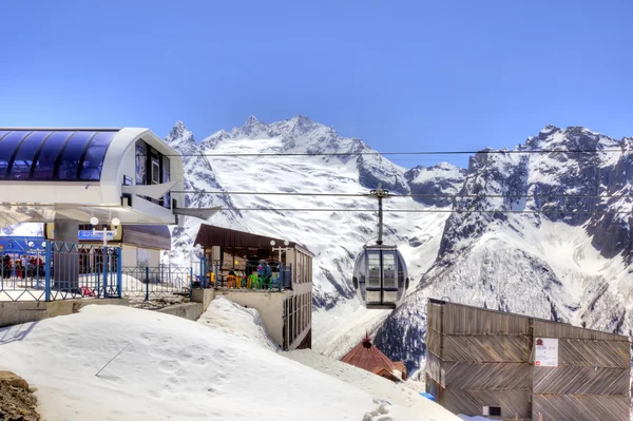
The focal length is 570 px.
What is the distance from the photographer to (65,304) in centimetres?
1353

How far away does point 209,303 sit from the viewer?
2175 cm

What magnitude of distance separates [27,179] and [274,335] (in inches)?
430

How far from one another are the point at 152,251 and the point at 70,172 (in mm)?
33031

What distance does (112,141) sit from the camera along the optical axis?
63.2ft

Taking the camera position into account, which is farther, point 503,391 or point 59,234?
point 503,391

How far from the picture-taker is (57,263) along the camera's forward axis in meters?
17.2

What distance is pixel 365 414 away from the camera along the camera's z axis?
38.1 feet

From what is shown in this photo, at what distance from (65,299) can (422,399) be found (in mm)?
11469

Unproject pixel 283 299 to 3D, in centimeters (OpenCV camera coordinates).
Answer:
(-138, 369, 2364)

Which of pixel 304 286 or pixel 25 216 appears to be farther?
pixel 304 286

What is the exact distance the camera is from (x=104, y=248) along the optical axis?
15500 mm

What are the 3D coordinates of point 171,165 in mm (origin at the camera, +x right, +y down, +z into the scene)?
(-7138, -2232, 27922)

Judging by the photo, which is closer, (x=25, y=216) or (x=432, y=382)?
(x=25, y=216)

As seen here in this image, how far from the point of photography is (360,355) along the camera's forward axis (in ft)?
126

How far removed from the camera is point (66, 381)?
10.3 m

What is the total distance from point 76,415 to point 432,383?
25.4 metres

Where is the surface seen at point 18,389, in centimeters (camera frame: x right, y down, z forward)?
(-474, 285, 902)

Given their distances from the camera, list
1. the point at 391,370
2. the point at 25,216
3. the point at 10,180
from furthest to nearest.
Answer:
the point at 391,370 > the point at 25,216 > the point at 10,180

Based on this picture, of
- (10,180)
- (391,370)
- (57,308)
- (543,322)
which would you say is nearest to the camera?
(57,308)

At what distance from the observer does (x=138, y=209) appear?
20516 mm

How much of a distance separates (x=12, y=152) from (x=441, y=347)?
71.2 feet

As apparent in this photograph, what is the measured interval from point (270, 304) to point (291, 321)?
255 inches
